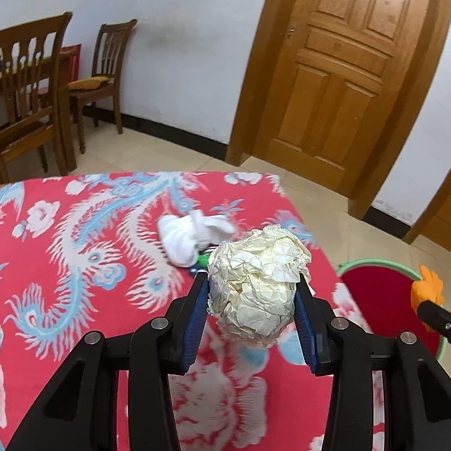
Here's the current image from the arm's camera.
[request] If x-coordinates increased from the right edge toward the left edge, would the crumpled paper ball have a lower x-coordinate than the white sock seen at 190,232?
[reply] yes
[request] Of the white sock seen at 190,232 and the crumpled paper ball, is the crumpled paper ball the one that isn't nearer the camera?
[reply] no
[request] Which of the crumpled paper ball or the white sock seen at 190,232 would come nearer the other if slid rightward in the camera's view?
[reply] the white sock
[request] Which fits the blank to make this true, closer to or farther from: 'the crumpled paper ball is ___ the camera than the white sock seen at 190,232'?
[reply] closer to
